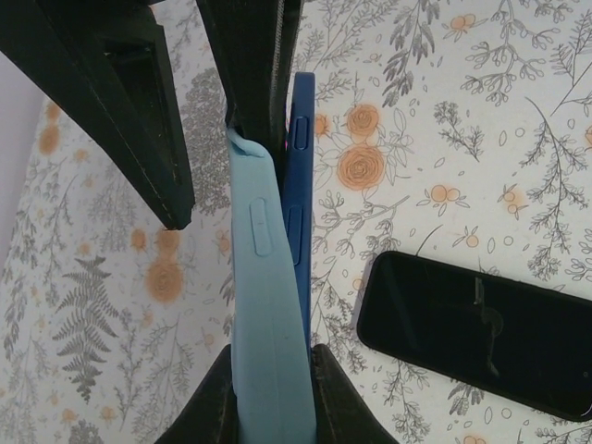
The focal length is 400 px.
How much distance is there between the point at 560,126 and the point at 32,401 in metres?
0.58

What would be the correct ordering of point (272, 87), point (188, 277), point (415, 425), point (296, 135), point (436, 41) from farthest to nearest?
point (188, 277) > point (436, 41) > point (415, 425) > point (296, 135) > point (272, 87)

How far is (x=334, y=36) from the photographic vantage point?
363 millimetres

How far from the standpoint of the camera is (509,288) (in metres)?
0.28

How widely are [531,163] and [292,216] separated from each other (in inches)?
10.16

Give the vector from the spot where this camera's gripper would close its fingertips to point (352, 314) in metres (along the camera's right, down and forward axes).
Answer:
(0.050, 0.040, 0.228)

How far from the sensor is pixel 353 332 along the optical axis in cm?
32.1

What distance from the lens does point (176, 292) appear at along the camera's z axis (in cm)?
38.7

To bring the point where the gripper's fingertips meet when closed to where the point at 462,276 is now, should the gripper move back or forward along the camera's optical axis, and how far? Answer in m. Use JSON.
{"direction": "forward", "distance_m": 0.198}

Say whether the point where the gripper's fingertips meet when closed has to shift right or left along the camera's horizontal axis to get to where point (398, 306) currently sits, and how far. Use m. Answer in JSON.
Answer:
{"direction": "right", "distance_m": 0.081}

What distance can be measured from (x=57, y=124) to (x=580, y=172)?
54.4cm

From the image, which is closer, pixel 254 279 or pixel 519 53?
pixel 254 279

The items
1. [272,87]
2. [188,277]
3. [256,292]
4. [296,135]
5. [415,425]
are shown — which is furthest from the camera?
[188,277]

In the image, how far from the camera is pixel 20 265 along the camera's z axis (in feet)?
1.57

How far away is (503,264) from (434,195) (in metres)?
0.07

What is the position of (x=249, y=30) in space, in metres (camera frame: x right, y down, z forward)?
(-0.010, -0.042, 0.087)

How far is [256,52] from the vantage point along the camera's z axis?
0.295ft

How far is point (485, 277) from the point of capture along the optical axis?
28.7 cm

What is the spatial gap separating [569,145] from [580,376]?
151mm

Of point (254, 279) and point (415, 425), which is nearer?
point (254, 279)

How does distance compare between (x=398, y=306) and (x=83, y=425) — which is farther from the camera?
(x=83, y=425)

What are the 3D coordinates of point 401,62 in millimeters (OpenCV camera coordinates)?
(87, -132, 337)

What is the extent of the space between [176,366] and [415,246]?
246 millimetres

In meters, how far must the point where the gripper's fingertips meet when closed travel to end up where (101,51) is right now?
0.09

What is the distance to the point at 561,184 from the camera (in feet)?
0.94

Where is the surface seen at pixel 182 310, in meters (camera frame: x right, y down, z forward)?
(-0.110, 0.086, 0.381)

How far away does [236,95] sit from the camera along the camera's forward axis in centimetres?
9.6
